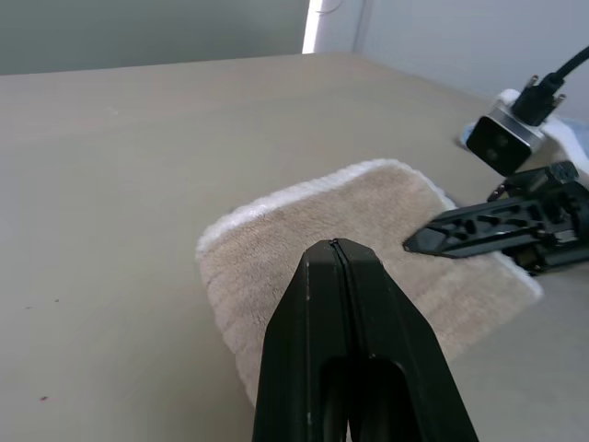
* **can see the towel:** 1
